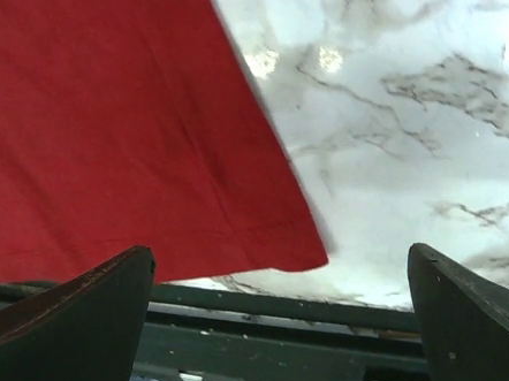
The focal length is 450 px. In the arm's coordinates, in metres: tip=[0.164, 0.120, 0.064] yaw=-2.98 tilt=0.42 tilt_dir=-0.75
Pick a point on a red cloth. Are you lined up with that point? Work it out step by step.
Red cloth: pixel (98, 127)
Spot straight below the gripper: (314, 179)
Offset right in the picture: about -0.097 m
Offset up in the picture: about 0.018 m
Picture right, in the arm's axes = (cos(yaw), sin(yaw)) = (cos(-2.98), sin(-2.98)) = (-0.987, -0.161)
Picture up, in the arm's axes = (-sin(yaw), cos(yaw)) = (0.161, -0.987)
Move = offset right * picture right + offset up * picture up = -0.097 * (-0.987, -0.161) + 0.018 * (0.161, -0.987) = (0.099, -0.002) m
Target = tip + move = (0.164, 0.120) + (0.099, -0.002) = (0.263, 0.118) m
Length of the move = sqrt(0.099^2 + (-0.002)^2) = 0.099 m
Lined up (within 0.02 m)? 0.099 >= 0.02, so no
